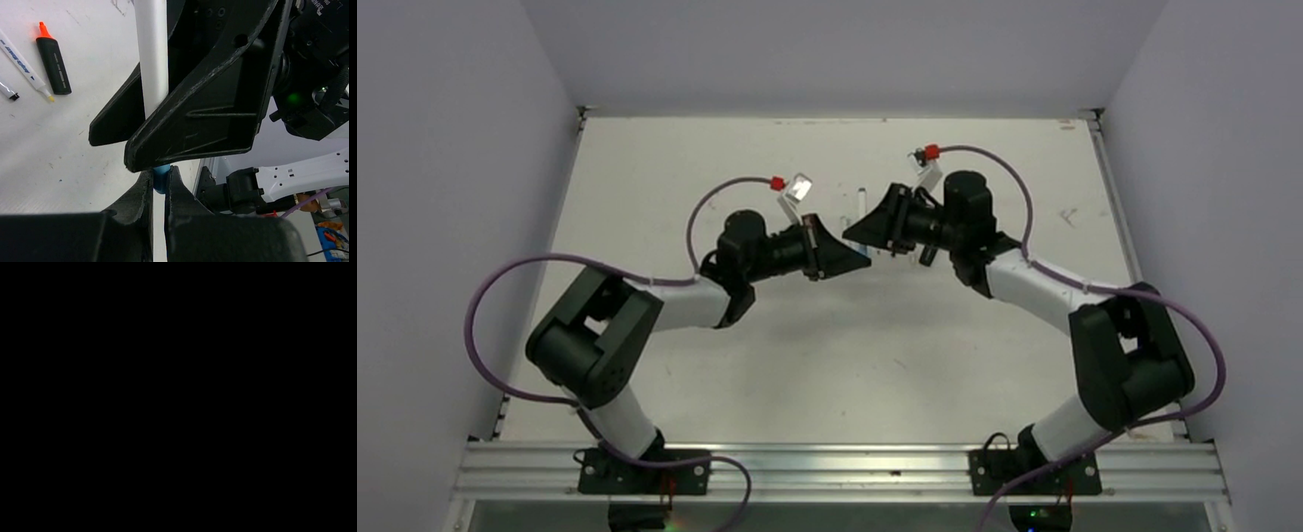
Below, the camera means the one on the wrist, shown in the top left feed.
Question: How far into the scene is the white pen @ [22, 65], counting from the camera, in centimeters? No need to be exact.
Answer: 24

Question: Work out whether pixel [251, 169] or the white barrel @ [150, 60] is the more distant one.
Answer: pixel [251, 169]

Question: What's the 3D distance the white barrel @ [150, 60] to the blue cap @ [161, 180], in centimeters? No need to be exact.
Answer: 6

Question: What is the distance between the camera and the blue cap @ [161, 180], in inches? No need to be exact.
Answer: 4

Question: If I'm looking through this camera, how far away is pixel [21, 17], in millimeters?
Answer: 267

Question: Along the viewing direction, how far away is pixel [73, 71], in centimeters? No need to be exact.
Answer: 31

